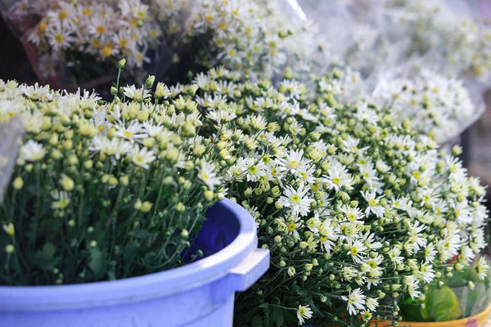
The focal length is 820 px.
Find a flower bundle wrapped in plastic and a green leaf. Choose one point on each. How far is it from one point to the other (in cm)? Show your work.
Flower bundle wrapped in plastic: pixel (428, 104), depth ≈ 147.6 cm
Green leaf: pixel (444, 305), depth ≈ 119.1 cm
Gap across the image ≈ 31.6 cm
Depth gap = 147.6 − 119.1 = 28.5 cm
Distance = √(gap across the image² + depth gap²) = √(31.6² + 28.5²) = 42.6 cm
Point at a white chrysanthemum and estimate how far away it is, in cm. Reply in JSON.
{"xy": [296, 199], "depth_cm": 103.3}
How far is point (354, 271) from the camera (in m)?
1.031
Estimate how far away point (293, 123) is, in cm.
116.9
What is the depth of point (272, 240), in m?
1.046
